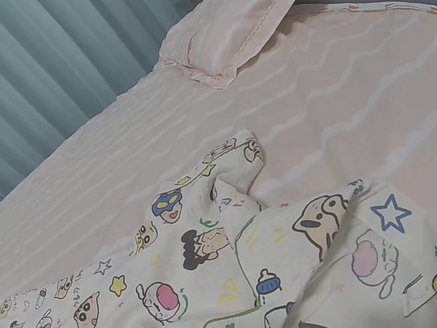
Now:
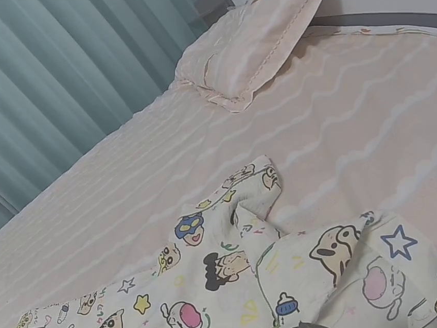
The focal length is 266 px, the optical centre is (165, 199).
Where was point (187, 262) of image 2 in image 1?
[164, 241]
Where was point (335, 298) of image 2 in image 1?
[321, 275]
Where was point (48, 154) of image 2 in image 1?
[33, 141]
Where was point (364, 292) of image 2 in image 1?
[353, 268]
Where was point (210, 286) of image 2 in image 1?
[188, 264]
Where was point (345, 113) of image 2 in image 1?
[331, 85]
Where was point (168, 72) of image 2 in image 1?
[153, 54]
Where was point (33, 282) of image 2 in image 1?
[14, 268]
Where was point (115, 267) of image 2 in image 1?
[93, 249]
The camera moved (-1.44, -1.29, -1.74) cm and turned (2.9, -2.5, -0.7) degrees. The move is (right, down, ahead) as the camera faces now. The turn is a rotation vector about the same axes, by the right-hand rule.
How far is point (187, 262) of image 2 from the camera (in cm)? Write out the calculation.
Match in image 1: (164, 241)
Lens distortion: small
Without the rotation = (164, 241) rotated by (-2.9, 2.5, 0.7) degrees = (175, 255)
Shift in x = 175 - 187 = -12 px
Pixels from centre = 175 - 165 = 10 px
Depth = (focal length × move right - pixels from centre × move ahead) / shift = (266 × (-1.44) - 10 × (-1.74)) / (-12) = (-383.04 - (-17.4)) / (-12) = -365.64 / (-12) = 30.5 cm
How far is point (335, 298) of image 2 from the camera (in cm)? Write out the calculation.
Match in image 1: (321, 275)
Lens distortion: too large to triangulate
Depth by eye ≈ 17.3 cm
